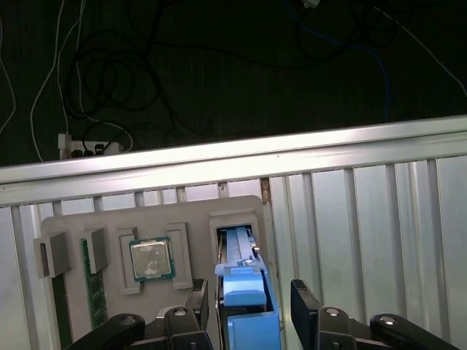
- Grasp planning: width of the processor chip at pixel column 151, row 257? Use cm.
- Roughly 3.5cm
